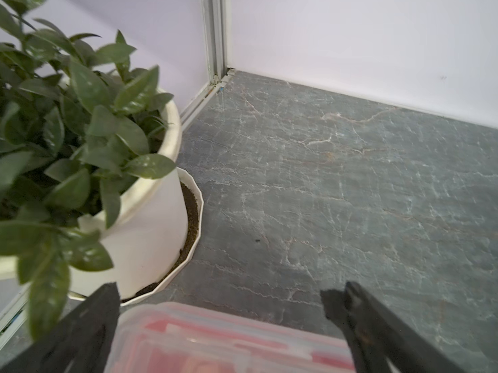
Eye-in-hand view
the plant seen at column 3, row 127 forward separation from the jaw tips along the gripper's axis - 3.1 centimeters
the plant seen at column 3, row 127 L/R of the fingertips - Left
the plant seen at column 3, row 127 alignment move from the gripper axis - Left by 9.3 centimeters / up by 6.0 centimeters
